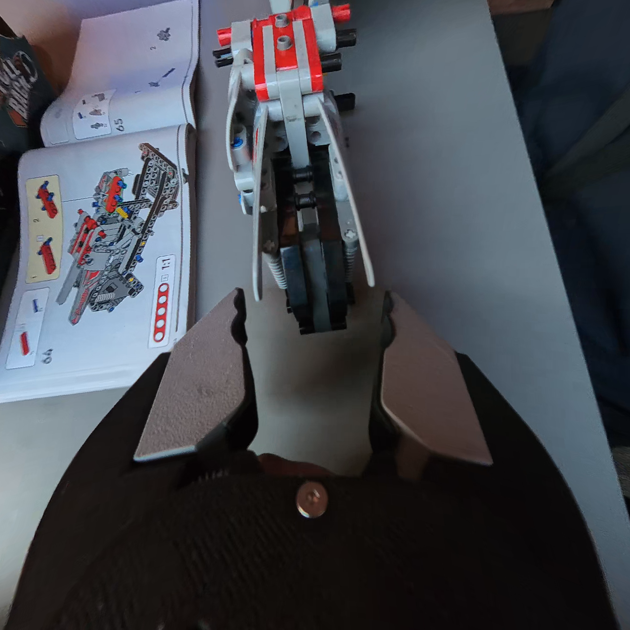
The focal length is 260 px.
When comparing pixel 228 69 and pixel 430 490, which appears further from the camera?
pixel 228 69

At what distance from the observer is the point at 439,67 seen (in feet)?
0.71

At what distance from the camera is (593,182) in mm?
185

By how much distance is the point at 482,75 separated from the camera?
0.21 metres

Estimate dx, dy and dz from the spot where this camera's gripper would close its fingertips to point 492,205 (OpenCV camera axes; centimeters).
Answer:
(11.8, -5.8, 2.3)

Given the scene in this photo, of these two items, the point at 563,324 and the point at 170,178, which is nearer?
the point at 563,324

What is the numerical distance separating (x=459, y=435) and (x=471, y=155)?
204mm

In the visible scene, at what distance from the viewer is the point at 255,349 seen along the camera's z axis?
160 mm

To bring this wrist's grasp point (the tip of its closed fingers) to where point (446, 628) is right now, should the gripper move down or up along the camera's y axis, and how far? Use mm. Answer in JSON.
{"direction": "down", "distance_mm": 59}

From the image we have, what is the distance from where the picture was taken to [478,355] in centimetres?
14.8

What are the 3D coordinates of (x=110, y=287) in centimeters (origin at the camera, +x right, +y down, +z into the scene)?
(-13.6, -1.8, 17.6)

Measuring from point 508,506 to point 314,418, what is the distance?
10.2cm

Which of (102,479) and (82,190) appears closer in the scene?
(102,479)

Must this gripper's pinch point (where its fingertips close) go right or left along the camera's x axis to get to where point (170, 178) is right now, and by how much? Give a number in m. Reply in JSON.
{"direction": "left", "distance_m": 0.104}

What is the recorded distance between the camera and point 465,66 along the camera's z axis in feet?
0.71

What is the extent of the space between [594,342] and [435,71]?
249 mm

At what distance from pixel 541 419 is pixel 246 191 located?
7.18 inches

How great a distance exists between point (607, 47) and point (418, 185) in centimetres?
15.0

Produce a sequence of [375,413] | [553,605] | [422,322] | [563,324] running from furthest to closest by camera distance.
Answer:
[563,324] > [422,322] > [375,413] > [553,605]

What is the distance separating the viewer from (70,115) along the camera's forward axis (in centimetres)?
21.8

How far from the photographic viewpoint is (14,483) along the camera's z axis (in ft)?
0.49

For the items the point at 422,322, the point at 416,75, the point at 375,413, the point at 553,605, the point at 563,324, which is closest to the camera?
the point at 553,605

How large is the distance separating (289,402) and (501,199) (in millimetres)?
190

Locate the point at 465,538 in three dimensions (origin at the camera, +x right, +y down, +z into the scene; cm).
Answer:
(2.5, 3.8, 4.5)

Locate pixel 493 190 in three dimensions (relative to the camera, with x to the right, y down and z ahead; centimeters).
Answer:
(12.1, -8.4, 17.9)

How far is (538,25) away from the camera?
32.9 cm

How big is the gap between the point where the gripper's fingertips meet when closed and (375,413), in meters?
0.09
